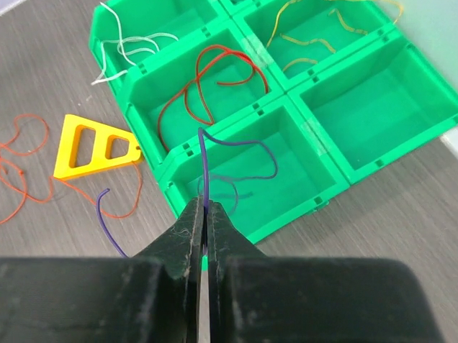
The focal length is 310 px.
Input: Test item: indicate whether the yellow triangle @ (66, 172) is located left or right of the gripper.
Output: Left
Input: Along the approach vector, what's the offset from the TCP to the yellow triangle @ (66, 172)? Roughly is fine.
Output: 0.19 m
